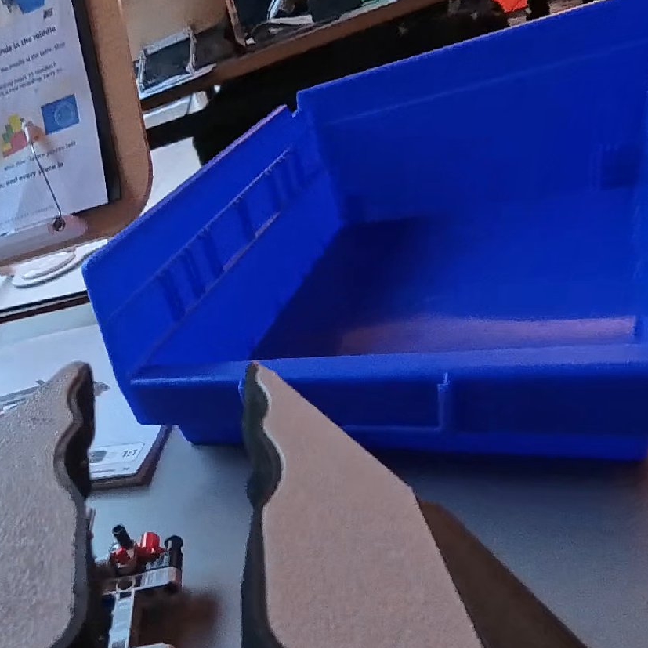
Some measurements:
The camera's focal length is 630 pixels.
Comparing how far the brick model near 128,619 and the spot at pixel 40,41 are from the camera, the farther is the spot at pixel 40,41.
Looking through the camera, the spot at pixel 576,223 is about 16.7 in away.
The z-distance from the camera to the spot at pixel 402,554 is 3.4 in.
